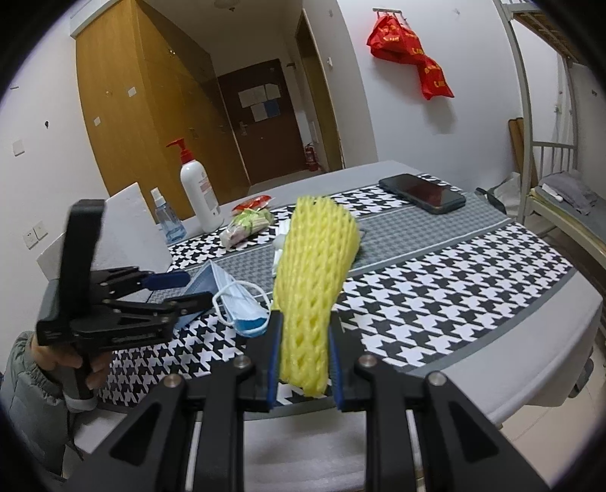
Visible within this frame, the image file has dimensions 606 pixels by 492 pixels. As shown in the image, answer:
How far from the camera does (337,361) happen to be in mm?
81

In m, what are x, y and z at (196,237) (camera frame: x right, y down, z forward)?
(-0.223, -0.041, 0.443)

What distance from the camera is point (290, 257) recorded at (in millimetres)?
126

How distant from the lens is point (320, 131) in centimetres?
252.8

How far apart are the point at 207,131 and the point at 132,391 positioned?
2.62m

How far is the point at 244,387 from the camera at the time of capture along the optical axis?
0.225 feet

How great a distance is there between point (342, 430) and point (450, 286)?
15.6 cm

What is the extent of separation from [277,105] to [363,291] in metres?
3.88

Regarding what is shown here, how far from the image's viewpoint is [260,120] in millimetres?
3272

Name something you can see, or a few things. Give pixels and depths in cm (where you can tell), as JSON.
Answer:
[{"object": "phone", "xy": [422, 192], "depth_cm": 33.1}, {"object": "yellow foam net sleeve", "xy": [314, 272]}, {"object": "bunk bed", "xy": [568, 212]}]

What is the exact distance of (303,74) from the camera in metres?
2.20

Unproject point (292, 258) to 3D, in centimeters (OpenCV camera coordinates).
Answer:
(-0.6, 0.1, 12.5)

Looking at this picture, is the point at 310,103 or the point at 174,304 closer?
the point at 174,304

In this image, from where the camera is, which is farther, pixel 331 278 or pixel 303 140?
pixel 303 140

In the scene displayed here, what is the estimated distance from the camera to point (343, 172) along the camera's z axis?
0.55 metres

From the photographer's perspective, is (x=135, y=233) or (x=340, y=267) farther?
(x=135, y=233)

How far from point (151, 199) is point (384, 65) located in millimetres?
1725

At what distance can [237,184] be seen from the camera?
9.749ft
